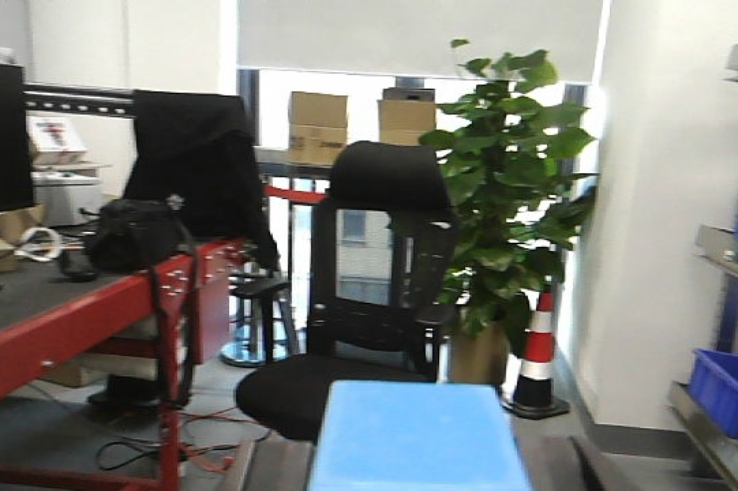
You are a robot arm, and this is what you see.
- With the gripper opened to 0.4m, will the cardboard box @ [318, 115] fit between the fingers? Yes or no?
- yes
